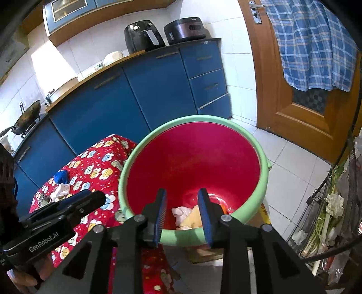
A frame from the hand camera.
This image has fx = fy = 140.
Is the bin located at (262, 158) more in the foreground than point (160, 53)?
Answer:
yes
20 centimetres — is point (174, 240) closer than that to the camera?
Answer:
yes
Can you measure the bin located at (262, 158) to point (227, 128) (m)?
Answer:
0.105 metres
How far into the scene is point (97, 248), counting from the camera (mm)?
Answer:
50 millimetres
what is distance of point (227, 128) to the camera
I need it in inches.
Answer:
10.0 inches
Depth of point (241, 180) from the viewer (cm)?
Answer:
28.0 centimetres
